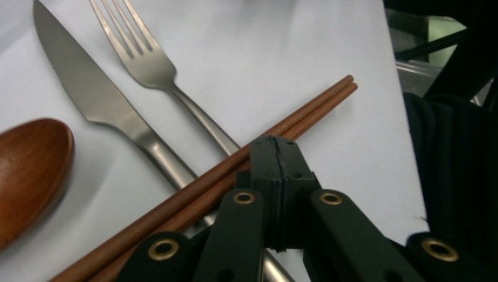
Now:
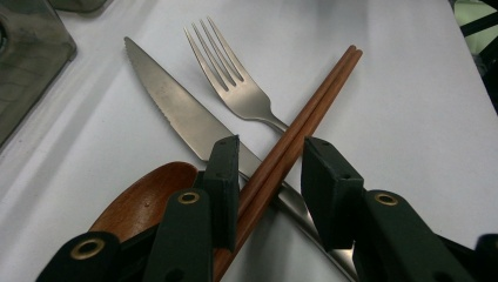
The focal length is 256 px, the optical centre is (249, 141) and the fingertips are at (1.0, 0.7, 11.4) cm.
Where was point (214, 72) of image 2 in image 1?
[119, 38]
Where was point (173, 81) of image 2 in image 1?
[76, 45]
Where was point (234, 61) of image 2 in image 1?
[143, 30]
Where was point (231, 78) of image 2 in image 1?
[139, 46]
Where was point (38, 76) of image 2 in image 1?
out of view
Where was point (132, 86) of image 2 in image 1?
[33, 48]
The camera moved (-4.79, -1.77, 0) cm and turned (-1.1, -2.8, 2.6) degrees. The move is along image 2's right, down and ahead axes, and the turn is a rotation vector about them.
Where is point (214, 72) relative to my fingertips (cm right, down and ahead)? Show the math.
Same point in image 1: (119, 38)
Lens distortion: small
Without the rotation = (119, 38) rotated by (1.1, 2.8, -2.6) degrees = (129, 40)
Disparity in x = 129 - 214 = -85 px
Pixels from centre = 129 - 249 = -120 px
Depth = (focal length × move right - pixels from centre × move ahead) / disparity = (256 × (-4.79) - (-120) × 0) / (-85) = (-1226.24 - 0) / (-85) = -1226.24 / (-85) = 14.4 cm
Right of the camera = (x - centre x) × depth / focal length = (214 - 249) × 14.4 / 256 = -2.0 cm
Down from the camera = (y - centre y) × depth / focal length = (72 - 141) × 14.4 / 256 = -3.9 cm
From the fingertips = (right, down, depth) - fingertips = (-2.0, -3.9, 14.4) - (1.0, 0.7, 11.4) = (-3.0, -4.6, 3.0) cm
Would the fingertips close on that exact spot? no
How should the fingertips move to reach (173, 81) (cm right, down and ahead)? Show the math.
Same point in image 1: (76, 45)
Lens distortion: small
Without the rotation = (76, 45) rotated by (1.1, 2.8, -2.6) degrees = (88, 50)
Disparity in x = 88 - 173 = -85 px
Pixels from centre = 88 - 249 = -161 px
Depth = (focal length × move right - pixels from centre × move ahead) / disparity = (256 × (-4.79) - (-161) × 0) / (-85) = (-1226.24 - 0) / (-85) = -1226.24 / (-85) = 14.4 cm
Right of the camera = (x - centre x) × depth / focal length = (173 - 249) × 14.4 / 256 = -4.3 cm
Down from the camera = (y - centre y) × depth / focal length = (81 - 141) × 14.4 / 256 = -3.4 cm
From the fingertips = (right, down, depth) - fingertips = (-4.3, -3.4, 14.4) - (1.0, 0.7, 11.4) = (-5.3, -4.1, 3.0) cm
Would the fingertips close on that exact spot? no
